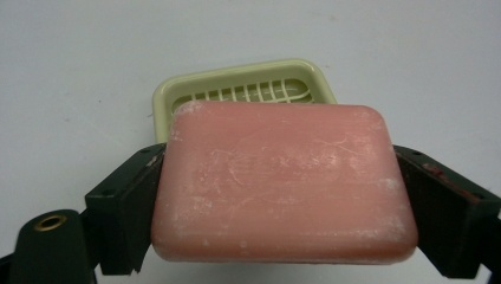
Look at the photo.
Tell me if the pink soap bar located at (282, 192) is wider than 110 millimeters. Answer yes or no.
No

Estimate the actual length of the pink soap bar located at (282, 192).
Roughly 71 millimeters.

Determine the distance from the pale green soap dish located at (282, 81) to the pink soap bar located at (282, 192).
Just about 140 millimeters.

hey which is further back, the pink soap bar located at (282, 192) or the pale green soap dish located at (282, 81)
The farther one is the pale green soap dish.

